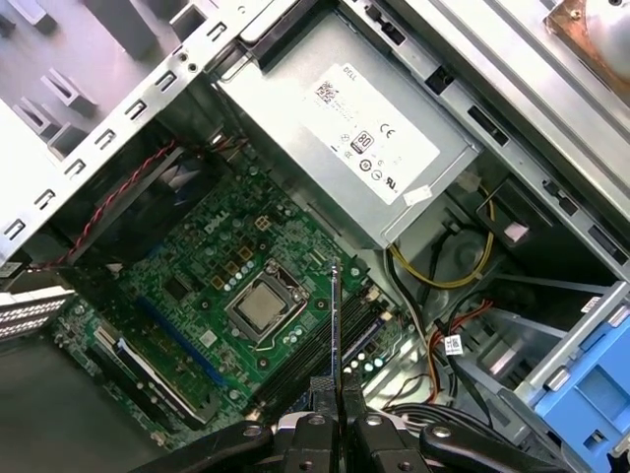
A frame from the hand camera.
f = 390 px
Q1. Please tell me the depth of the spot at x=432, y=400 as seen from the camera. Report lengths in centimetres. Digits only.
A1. 34.2

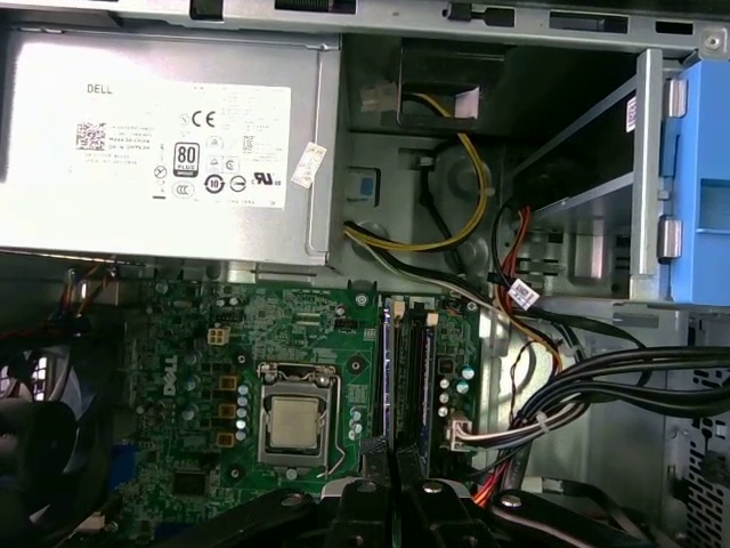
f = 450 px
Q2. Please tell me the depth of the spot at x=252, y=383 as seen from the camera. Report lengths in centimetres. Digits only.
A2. 29.4

